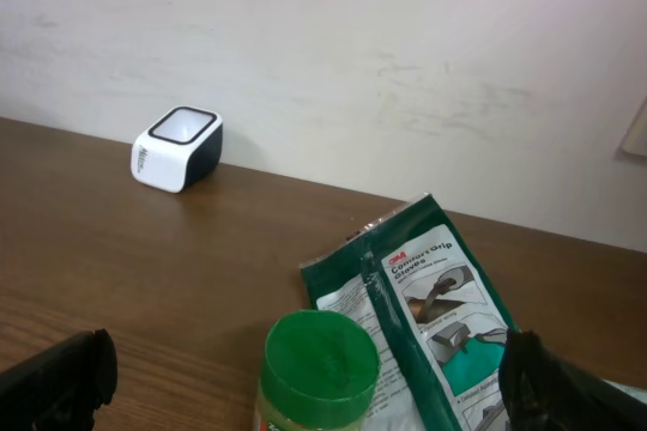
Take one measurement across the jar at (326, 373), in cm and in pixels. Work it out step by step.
Actual size ≈ 6.0 cm
Endpoints: (262, 368), (376, 377)
Size in the image = √((376 - 262)² + (377 - 368)²) = 114 px
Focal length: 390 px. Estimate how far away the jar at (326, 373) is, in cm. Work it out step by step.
Depth = focal length × actual size / size in the image = 390 × 6.0 / 114 = 20.5 cm
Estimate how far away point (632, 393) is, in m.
0.293
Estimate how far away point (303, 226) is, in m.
0.503
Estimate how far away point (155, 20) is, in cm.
57.3
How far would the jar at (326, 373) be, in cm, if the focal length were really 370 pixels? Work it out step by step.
Depth = focal length × actual size / size in the image = 370 × 6.0 / 114 = 19.5 cm
